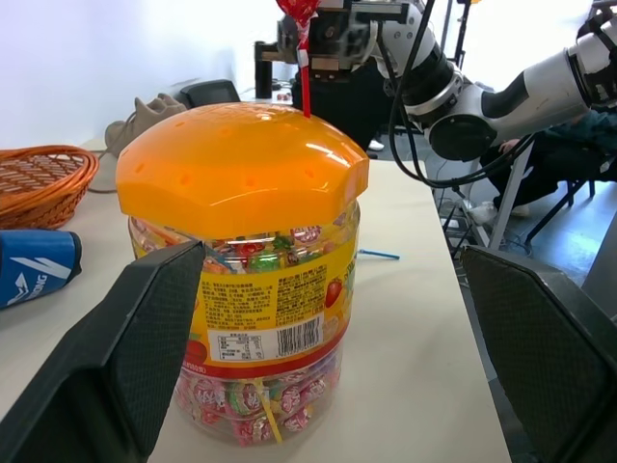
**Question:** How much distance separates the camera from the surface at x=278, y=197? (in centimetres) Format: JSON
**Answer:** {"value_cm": 16.3}

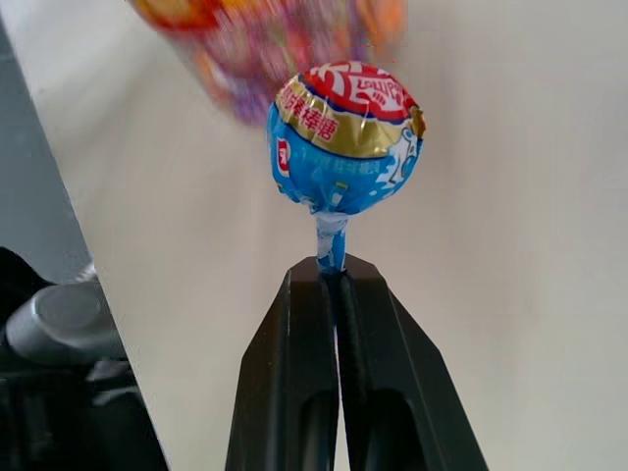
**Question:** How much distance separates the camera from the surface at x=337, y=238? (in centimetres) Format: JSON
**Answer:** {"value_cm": 8.4}

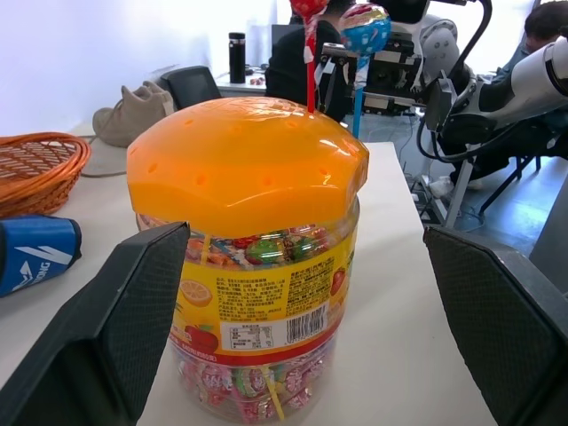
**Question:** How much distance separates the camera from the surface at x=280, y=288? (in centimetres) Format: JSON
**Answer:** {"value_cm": 17.5}

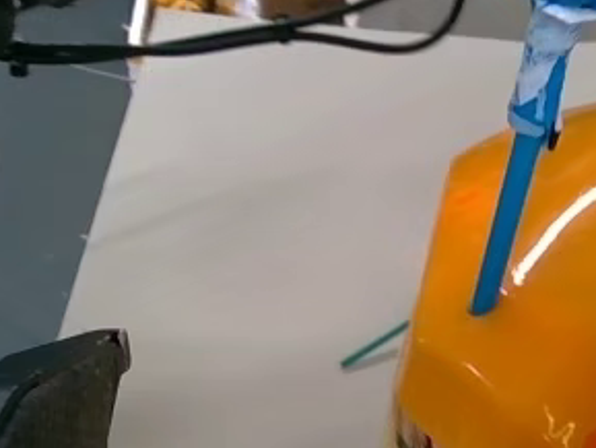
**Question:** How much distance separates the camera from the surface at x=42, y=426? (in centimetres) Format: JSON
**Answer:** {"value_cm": 7.7}

